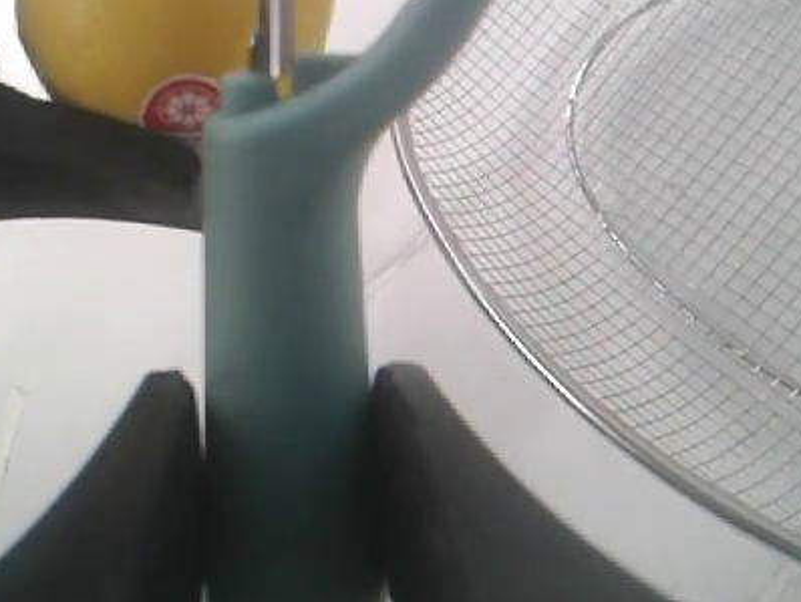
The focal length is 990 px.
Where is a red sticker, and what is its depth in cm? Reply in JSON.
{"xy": [178, 107], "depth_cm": 16.2}
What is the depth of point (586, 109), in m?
0.396
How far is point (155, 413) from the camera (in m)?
0.105
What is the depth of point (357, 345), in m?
0.106
